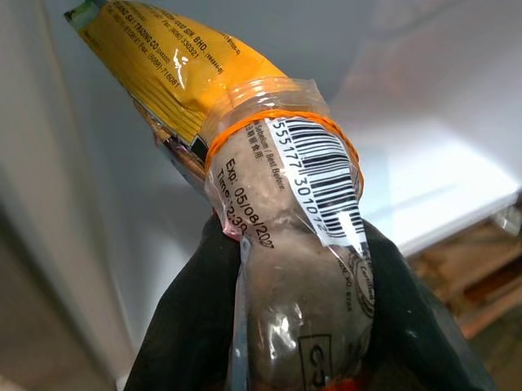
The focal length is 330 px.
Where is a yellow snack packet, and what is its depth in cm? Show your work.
Position in the image: (176, 64)
Endpoints: (128, 92), (197, 22)
Size in pixels = √((197 - 128)² + (92 - 22)²) = 98 px
Actual size ≈ 2.7 cm
Distance = focal length · actual size / size in pixels = 330 · 2.7 / 98 = 9.1 cm
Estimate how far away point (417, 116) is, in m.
0.344
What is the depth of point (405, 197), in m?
0.263
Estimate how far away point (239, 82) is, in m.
0.083
